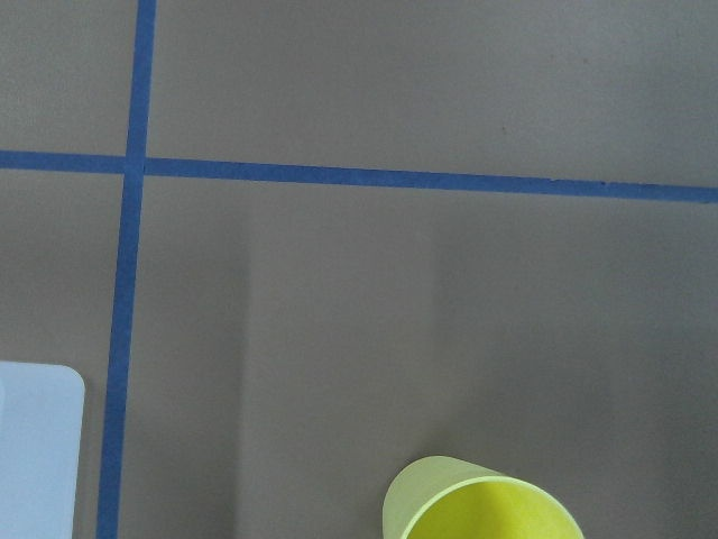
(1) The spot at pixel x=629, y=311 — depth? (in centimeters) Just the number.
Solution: 29.5
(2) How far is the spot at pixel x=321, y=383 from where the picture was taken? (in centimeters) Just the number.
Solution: 27.0
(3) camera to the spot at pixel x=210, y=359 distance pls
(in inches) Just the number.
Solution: 10.5
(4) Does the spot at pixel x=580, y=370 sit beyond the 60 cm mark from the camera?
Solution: No.
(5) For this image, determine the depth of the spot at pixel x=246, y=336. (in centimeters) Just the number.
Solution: 26.9
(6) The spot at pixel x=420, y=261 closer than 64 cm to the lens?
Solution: Yes.
